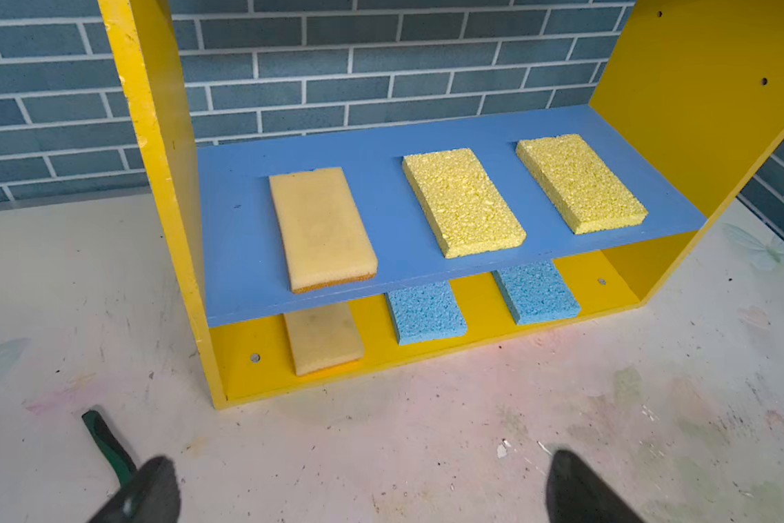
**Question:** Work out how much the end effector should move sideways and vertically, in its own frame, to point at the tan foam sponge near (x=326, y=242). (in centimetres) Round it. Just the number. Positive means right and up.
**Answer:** (-2, -11)

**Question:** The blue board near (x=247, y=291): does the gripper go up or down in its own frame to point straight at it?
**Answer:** down

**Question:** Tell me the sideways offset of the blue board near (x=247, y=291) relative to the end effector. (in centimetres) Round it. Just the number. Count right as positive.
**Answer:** -8

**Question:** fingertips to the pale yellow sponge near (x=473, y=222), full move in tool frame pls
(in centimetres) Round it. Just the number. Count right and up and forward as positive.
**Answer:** (11, -11, 31)

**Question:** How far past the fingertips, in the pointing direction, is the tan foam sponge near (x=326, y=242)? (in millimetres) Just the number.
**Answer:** 268

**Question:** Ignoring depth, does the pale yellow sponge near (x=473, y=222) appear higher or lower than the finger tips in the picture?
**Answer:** Higher.

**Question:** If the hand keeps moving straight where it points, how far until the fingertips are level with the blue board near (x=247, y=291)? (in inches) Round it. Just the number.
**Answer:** 10

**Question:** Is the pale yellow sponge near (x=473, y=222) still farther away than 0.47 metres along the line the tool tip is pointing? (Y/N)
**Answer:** N.

